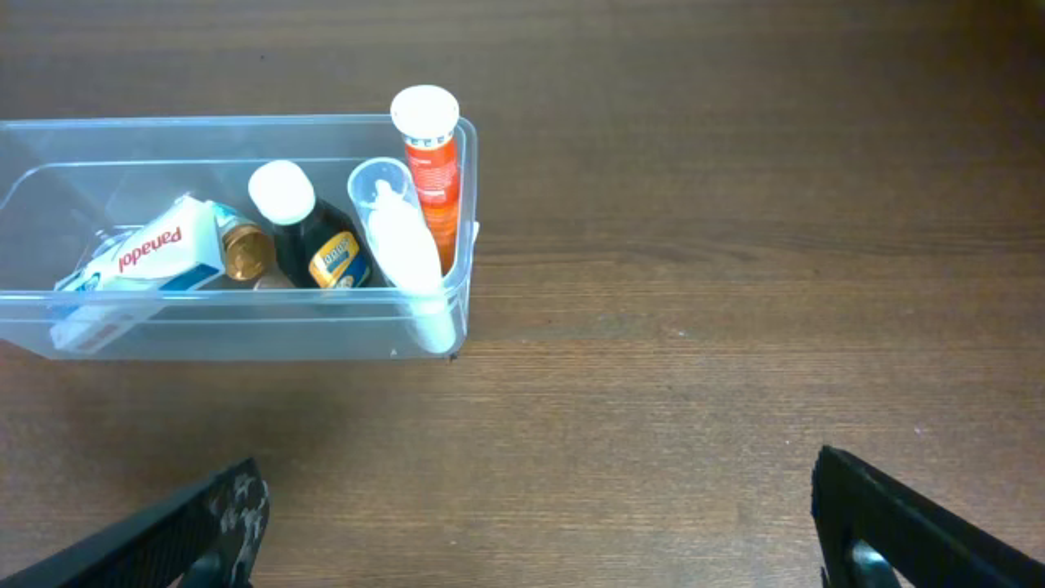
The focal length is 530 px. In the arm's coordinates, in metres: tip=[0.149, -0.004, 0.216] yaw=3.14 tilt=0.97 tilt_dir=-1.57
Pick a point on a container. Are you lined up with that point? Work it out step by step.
Container: pixel (33, 311)
Spot straight below the gripper: (521, 569)
Offset right in the image ≈ -0.271 m
Offset up in the image ≈ 0.120 m
Image right, in the arm's axes = (cos(yaw), sin(yaw)) = (cos(3.14), sin(3.14)) = (-1.000, 0.002)
Image up, in the arm's axes = (-sin(yaw), cos(yaw)) = (-0.002, -1.000)
Move = offset right × image right + offset up × image up = -0.271 × (-1.000, 0.002) + 0.120 × (-0.002, -1.000) = (0.271, -0.121) m
New position = tip + move = (0.149, -0.004) + (0.271, -0.121) = (0.420, -0.125) m
Distance to move = √(0.271² + (-0.121)²) = 0.297 m
Lined up (within 0.02 m)? 0.297 ≥ 0.02, so no
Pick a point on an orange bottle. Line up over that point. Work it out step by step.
Orange bottle: pixel (433, 164)
Spot straight below the gripper: (521, 569)
Offset right in the image ≈ -0.049 m
Offset up in the image ≈ 0.190 m
Image right, in the arm's axes = (cos(yaw), sin(yaw)) = (cos(3.14), sin(3.14)) = (-1.000, 0.002)
Image up, in the arm's axes = (-sin(yaw), cos(yaw)) = (-0.002, -1.000)
Move = offset right × image right + offset up × image up = -0.049 × (-1.000, 0.002) + 0.190 × (-0.002, -1.000) = (0.049, -0.190) m
New position = tip + move = (0.149, -0.004) + (0.049, -0.190) = (0.198, -0.194) m
Distance to move = √(0.049² + (-0.190)²) = 0.196 m
Already lined up (within 0.02 m)? 0.196 ≥ 0.02, so no
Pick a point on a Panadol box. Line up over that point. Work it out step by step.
Panadol box: pixel (149, 252)
Spot straight below the gripper: (521, 569)
Offset right in the image ≈ -0.233 m
Offset up in the image ≈ 0.170 m
Image right, in the arm's axes = (cos(yaw), sin(yaw)) = (cos(3.14), sin(3.14)) = (-1.000, 0.002)
Image up, in the arm's axes = (-sin(yaw), cos(yaw)) = (-0.002, -1.000)
Move = offset right × image right + offset up × image up = -0.233 × (-1.000, 0.002) + 0.170 × (-0.002, -1.000) = (0.233, -0.170) m
New position = tip + move = (0.149, -0.004) + (0.233, -0.170) = (0.382, -0.174) m
Distance to move = √(0.233² + (-0.170)²) = 0.288 m
Already lined up (within 0.02 m)? 0.288 ≥ 0.02, so no
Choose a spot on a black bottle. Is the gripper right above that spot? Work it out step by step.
Black bottle: pixel (312, 237)
Spot straight below the gripper: (521, 569)
Offset right in the image ≈ -0.124 m
Offset up in the image ≈ 0.169 m
Image right, in the arm's axes = (cos(yaw), sin(yaw)) = (cos(3.14), sin(3.14)) = (-1.000, 0.002)
Image up, in the arm's axes = (-sin(yaw), cos(yaw)) = (-0.002, -1.000)
Move = offset right × image right + offset up × image up = -0.124 × (-1.000, 0.002) + 0.169 × (-0.002, -1.000) = (0.124, -0.169) m
New position = tip + move = (0.149, -0.004) + (0.124, -0.169) = (0.273, -0.173) m
Distance to move = √(0.124² + (-0.169)²) = 0.210 m
Lined up (within 0.02 m)? 0.210 ≥ 0.02, so no
